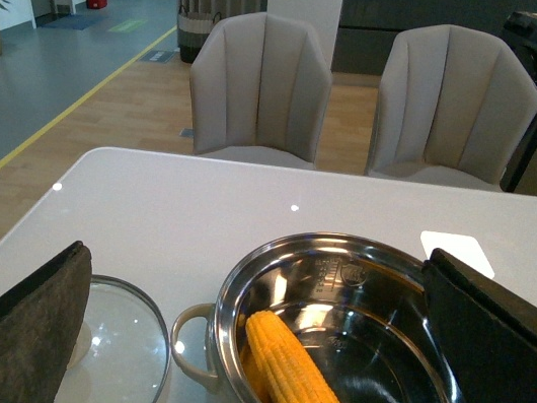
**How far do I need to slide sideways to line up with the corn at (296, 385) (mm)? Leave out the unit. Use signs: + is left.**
-50

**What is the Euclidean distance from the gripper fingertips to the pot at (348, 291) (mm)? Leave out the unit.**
367

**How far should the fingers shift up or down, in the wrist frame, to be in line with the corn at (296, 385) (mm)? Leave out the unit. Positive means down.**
218

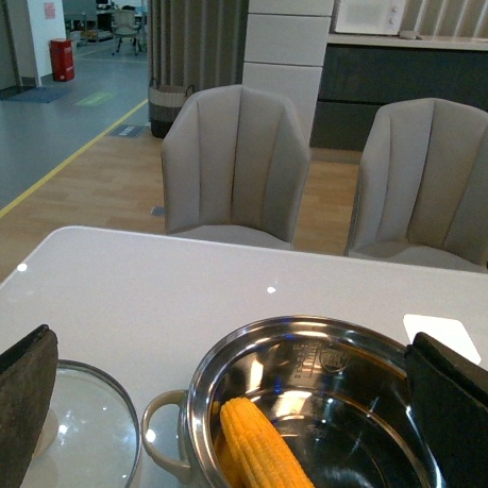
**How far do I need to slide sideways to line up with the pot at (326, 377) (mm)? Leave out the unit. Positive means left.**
-130

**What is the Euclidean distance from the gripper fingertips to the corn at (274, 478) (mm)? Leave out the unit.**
246

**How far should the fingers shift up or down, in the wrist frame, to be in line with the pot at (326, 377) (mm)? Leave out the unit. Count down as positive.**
254

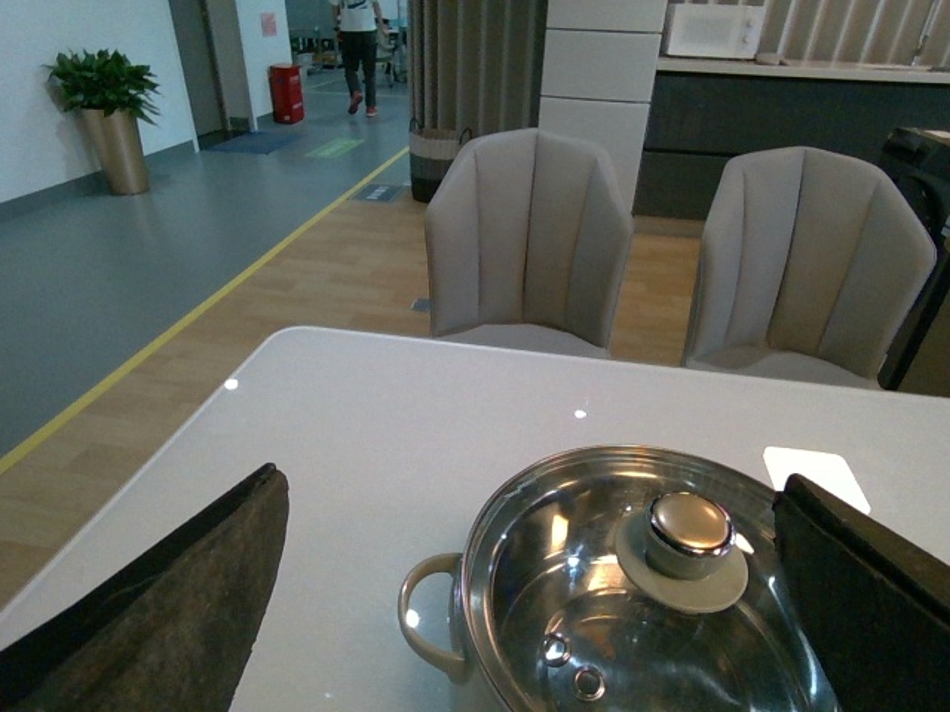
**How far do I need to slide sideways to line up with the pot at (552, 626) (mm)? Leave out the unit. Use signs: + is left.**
-47

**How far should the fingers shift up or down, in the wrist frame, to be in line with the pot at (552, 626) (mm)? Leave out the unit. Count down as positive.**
295

